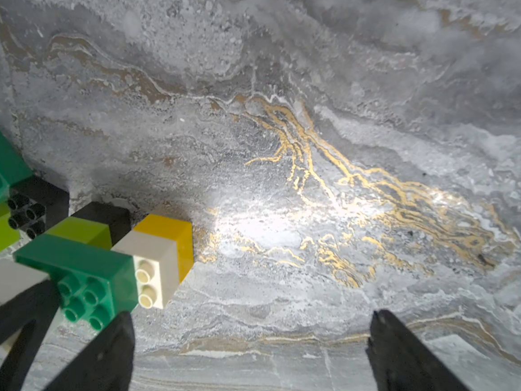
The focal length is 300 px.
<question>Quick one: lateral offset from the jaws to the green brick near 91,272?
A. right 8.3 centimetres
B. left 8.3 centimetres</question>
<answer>B. left 8.3 centimetres</answer>
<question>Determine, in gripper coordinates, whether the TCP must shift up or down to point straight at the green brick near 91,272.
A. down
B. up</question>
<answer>A. down</answer>
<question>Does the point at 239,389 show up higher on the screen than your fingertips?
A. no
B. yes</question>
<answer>A. no</answer>
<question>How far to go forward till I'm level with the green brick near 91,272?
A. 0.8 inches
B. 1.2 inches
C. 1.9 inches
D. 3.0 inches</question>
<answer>C. 1.9 inches</answer>
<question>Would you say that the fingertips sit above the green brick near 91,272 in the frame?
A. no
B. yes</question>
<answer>A. no</answer>
